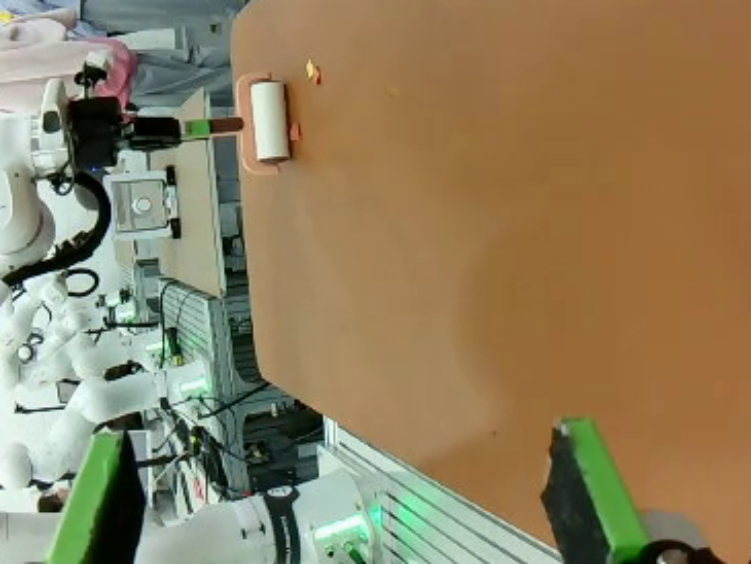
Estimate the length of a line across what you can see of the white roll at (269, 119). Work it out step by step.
True span ≈ 10.6 cm
Opposite edges: (266, 80), (273, 160)
Span in pixels = √((273 − 266)² + (160 − 80)²) = 80 px
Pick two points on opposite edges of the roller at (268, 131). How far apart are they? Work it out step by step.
True span ≈ 12.9 cm
Opposite edges: (264, 75), (271, 172)
Span in pixels = √((271 − 264)² + (172 − 75)²) = 97 px
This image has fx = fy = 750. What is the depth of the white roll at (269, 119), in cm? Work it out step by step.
Depth = focal length × true span / span in pixels = 750 × 10.6 / 80 = 99.4 cm
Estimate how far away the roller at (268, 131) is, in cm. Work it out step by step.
Depth = focal length × true span / span in pixels = 750 × 12.9 / 97 = 99.7 cm
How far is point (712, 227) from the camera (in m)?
0.373
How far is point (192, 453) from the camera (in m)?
2.611
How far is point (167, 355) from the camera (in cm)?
302.4
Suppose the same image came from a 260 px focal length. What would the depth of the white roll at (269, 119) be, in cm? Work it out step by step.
Depth = focal length × true span / span in pixels = 260 × 10.6 / 80 = 34.5 cm
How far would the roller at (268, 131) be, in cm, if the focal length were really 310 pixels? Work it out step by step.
Depth = focal length × true span / span in pixels = 310 × 12.9 / 97 = 41.2 cm
